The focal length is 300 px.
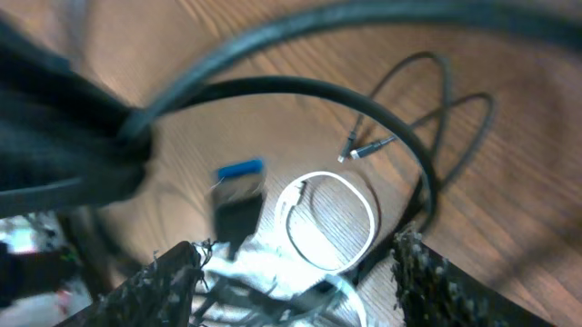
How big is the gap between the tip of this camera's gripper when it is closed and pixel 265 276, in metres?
0.249

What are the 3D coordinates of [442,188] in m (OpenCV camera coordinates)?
(0.138, 0.024, 0.263)

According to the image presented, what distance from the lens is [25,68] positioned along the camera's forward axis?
0.230 feet

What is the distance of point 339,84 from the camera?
1.055 ft

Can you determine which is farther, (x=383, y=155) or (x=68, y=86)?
(x=383, y=155)

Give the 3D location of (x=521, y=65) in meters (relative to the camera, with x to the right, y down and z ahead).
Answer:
(0.200, -0.083, 0.251)

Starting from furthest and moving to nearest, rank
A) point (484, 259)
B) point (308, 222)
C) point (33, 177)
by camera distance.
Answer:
point (308, 222) > point (484, 259) > point (33, 177)

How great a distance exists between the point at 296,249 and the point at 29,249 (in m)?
0.444

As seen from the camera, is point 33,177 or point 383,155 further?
point 383,155

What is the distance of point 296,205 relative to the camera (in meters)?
0.322

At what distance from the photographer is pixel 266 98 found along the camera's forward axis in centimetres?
36.0

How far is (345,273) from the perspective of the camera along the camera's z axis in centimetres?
28.8

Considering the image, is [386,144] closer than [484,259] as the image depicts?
No

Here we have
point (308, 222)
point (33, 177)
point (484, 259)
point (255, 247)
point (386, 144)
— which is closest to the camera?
point (33, 177)

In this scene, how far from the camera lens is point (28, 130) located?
63mm

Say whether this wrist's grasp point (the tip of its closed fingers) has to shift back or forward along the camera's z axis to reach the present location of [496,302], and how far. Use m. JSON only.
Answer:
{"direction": "back", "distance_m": 0.039}

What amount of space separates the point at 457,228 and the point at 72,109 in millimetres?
278

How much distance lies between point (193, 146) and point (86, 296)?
0.851 feet

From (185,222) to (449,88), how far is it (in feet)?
1.115

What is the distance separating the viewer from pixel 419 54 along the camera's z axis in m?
0.289

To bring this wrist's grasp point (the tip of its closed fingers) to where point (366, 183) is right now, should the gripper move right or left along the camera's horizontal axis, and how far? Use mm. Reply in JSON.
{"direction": "right", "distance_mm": 77}

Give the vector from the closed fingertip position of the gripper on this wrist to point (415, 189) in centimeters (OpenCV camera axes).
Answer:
(11.8, -1.0, 17.8)

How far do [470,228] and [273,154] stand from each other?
207 millimetres

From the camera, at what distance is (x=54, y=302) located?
1.364 ft

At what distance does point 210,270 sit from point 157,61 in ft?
1.076

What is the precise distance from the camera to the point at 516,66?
0.253 meters

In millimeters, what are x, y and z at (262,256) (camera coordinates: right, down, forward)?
(-29, 106, 330)
